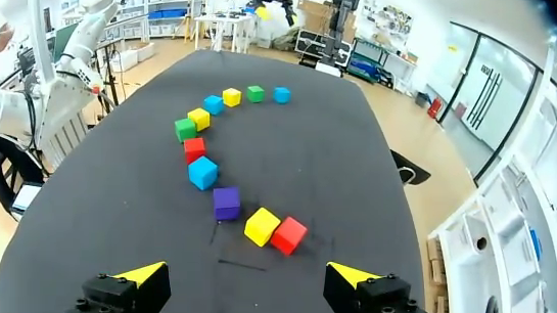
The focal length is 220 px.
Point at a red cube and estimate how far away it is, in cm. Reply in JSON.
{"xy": [290, 233], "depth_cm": 24.6}
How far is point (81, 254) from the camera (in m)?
0.21
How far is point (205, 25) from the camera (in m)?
2.94
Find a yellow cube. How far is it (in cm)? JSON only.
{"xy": [263, 223], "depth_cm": 25.0}
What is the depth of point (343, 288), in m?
0.08
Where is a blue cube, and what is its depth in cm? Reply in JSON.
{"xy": [203, 171], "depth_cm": 28.8}
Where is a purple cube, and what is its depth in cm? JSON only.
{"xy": [226, 196], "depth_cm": 26.7}
